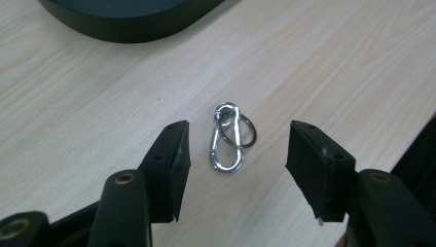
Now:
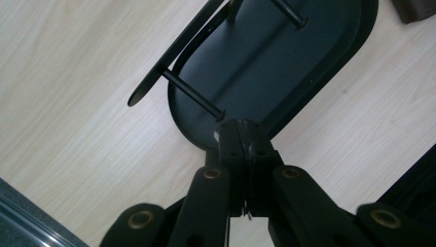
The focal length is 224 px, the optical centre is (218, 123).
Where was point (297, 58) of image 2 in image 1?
out of view
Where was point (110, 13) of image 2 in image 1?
out of view
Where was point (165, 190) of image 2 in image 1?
out of view
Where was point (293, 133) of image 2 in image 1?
[238, 30]
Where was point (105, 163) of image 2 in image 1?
out of view
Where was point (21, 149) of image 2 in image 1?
out of view
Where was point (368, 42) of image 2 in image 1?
out of view
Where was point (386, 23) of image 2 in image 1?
out of view
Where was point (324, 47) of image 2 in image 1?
out of view
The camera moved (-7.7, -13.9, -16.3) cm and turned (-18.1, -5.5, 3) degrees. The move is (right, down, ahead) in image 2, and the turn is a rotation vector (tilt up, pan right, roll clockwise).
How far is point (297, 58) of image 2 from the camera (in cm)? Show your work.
Match in image 1: out of view, so can't triangulate
Depth by eye ≈ 29.3 cm
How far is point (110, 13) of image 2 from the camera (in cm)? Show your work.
Match in image 1: out of view, so can't triangulate
Depth by eye ≈ 27.7 cm
